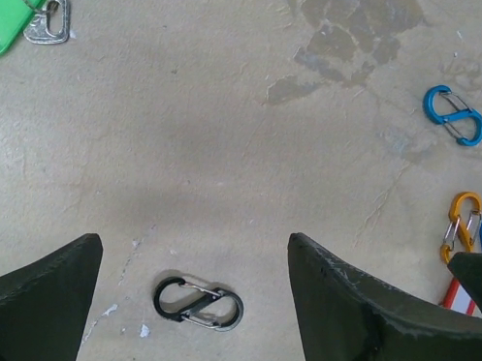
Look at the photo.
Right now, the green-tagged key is 13 cm from the gripper tips.
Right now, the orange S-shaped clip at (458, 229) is 20 cm from the gripper tips.
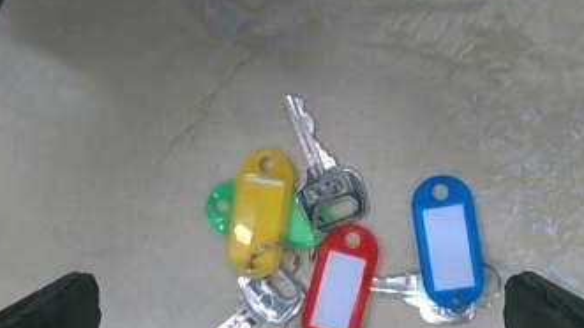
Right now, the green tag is 11 cm from the gripper tips.
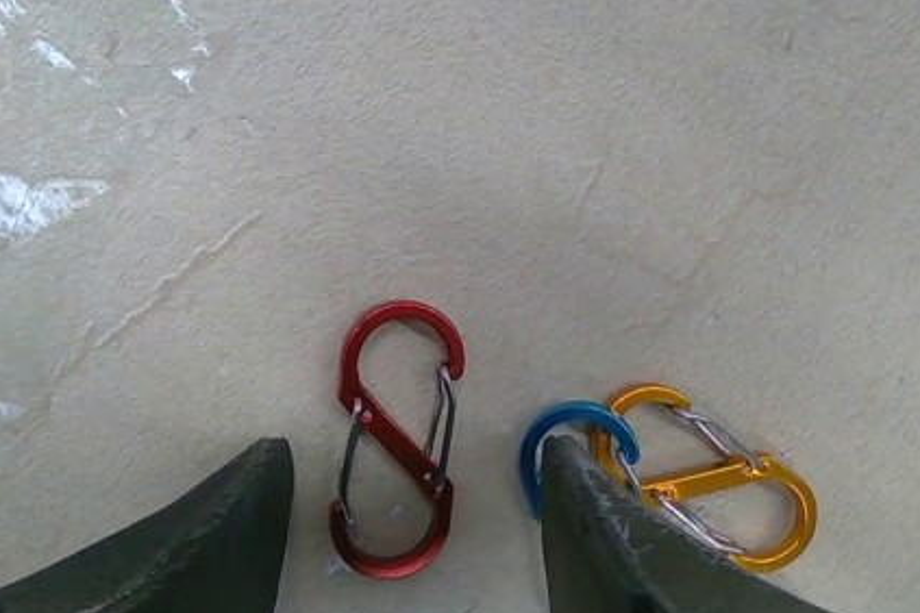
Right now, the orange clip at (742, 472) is 7 cm from the gripper tips.
